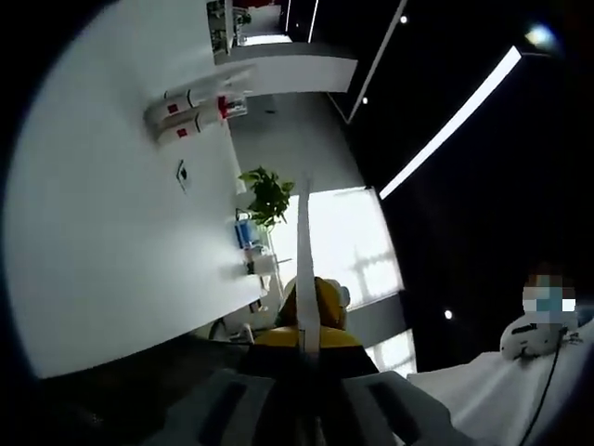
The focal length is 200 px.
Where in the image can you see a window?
[349, 242]

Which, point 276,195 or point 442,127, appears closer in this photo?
point 276,195

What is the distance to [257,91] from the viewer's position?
223.2 cm

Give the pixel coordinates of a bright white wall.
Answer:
(101, 203)

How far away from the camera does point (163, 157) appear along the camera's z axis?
0.26m

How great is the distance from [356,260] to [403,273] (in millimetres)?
889

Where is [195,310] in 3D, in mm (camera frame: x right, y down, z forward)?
(-202, 136, 297)

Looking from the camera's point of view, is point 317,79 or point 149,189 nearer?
point 149,189

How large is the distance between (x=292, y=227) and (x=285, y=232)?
0.13m

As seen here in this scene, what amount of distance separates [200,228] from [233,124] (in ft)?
10.25

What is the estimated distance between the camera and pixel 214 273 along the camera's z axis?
47.1 cm

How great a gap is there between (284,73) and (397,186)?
221.1cm

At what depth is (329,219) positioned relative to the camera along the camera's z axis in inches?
110.09

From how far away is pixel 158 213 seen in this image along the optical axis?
0.775 feet

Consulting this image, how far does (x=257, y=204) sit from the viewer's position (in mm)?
1126

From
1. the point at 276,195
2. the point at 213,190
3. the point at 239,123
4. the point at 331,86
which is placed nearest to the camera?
the point at 213,190

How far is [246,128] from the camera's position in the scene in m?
2.77

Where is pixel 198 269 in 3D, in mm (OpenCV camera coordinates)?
(-228, 72, 365)

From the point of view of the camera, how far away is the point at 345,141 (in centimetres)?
311.8
